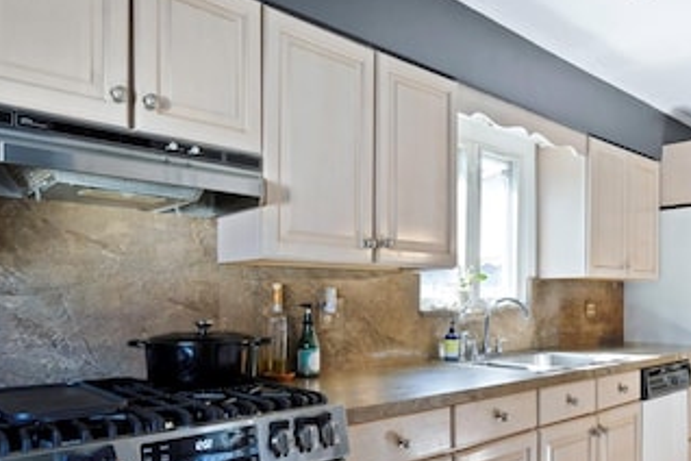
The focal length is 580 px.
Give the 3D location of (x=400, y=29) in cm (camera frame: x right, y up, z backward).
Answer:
(21, 74, -226)

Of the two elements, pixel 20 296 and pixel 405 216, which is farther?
pixel 405 216

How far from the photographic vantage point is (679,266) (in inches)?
142

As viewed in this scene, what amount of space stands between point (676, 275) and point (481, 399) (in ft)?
8.04

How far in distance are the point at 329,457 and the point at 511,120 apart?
190 centimetres

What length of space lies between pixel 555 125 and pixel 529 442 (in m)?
1.66

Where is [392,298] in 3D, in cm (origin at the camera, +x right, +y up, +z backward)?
(21, -31, -251)

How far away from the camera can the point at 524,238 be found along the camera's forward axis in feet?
10.8

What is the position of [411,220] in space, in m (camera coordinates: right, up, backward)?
(0.25, 0.03, -2.17)

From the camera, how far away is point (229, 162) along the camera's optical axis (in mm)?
1665

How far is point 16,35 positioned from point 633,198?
3314 millimetres

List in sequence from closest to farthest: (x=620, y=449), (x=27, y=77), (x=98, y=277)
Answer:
(x=27, y=77), (x=98, y=277), (x=620, y=449)

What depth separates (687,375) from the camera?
3.03 m

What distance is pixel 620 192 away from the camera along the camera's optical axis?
343cm

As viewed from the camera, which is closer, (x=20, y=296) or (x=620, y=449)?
(x=20, y=296)

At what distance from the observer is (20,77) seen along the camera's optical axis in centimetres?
139

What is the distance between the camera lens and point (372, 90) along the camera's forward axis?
6.86ft

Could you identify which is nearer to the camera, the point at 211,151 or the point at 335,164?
the point at 211,151

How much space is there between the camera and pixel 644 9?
271cm

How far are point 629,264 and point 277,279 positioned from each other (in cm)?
235

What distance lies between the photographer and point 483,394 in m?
1.86

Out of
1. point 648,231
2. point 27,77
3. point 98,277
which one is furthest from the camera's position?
point 648,231

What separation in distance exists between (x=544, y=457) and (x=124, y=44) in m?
1.95
